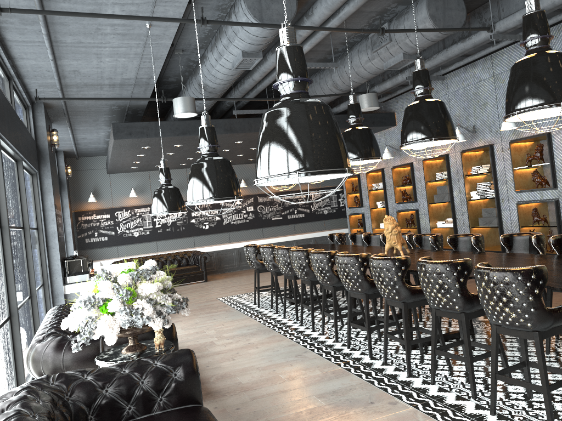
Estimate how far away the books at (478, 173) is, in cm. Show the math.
Edges: (471, 174), (488, 172)
True size ≈ 30.6 cm
Size in pixels = sqrt((488 - 471)^2 + (174 - 172)^2) = 17 px
Focal length ≈ 490 px
Distance from the camera = focal length * true size / size in pixels = 490 * 30.6 / 17 = 882.0 cm
